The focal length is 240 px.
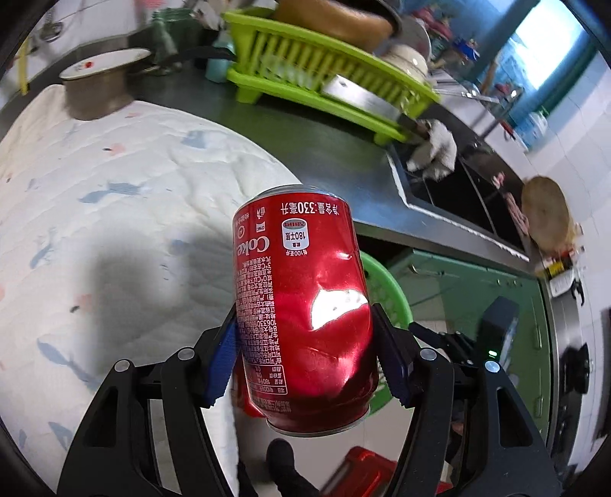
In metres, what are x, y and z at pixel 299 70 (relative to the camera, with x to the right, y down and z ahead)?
(-0.014, -0.302, 0.322)

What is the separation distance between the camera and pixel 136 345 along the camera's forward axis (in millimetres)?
154

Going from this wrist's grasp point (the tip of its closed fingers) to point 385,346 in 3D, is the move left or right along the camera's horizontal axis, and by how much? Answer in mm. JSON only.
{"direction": "right", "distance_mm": 33}

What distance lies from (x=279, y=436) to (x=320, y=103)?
109.9cm

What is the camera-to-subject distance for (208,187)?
24.8 cm

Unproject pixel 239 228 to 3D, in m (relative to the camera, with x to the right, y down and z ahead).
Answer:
(-0.032, -0.009, 0.107)

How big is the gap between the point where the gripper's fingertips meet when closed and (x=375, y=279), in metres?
0.290

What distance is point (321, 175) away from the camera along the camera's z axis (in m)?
0.350

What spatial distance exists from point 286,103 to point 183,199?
325 mm

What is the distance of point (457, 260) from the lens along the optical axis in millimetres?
476

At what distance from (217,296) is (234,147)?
8.12 inches

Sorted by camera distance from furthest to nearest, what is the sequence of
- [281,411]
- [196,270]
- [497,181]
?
[497,181]
[196,270]
[281,411]

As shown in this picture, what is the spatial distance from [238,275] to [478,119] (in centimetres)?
100.0

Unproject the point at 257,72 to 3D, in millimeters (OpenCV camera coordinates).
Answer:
(-88, -308, 327)

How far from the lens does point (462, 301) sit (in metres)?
0.816

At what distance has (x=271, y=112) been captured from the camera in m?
0.389

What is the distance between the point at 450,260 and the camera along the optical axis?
0.465m

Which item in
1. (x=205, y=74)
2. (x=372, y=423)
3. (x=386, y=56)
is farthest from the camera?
(x=372, y=423)

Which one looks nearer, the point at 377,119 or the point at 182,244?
the point at 182,244

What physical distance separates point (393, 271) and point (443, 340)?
0.273m

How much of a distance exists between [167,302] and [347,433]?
3.474 feet

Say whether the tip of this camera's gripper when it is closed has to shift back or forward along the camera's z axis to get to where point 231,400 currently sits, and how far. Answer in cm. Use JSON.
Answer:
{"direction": "forward", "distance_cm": 5.2}

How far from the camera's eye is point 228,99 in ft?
1.214

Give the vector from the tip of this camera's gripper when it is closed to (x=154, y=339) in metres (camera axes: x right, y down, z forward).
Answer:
(-0.135, 0.047, 0.033)

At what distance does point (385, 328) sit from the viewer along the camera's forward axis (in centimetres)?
9.5

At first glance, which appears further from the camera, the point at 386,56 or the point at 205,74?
the point at 205,74

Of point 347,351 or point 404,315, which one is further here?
point 404,315
